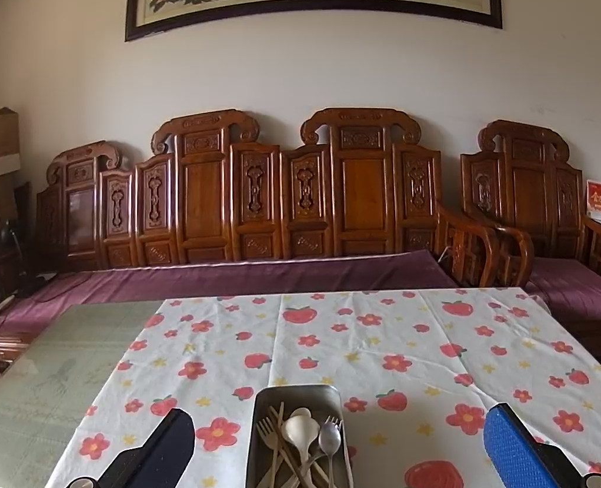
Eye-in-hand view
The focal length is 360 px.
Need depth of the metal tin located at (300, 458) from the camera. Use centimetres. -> Around 41.2 centimetres.
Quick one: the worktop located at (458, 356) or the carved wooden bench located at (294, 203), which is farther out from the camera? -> I think the carved wooden bench.
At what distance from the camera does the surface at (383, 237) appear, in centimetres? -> The camera is 153.6 centimetres from the surface at (383, 237).
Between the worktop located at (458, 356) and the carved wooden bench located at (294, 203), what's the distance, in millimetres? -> 1067 millimetres
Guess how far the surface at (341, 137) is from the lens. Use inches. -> It's 60.0 inches away.
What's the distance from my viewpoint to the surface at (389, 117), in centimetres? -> Looks like 148.7 centimetres.
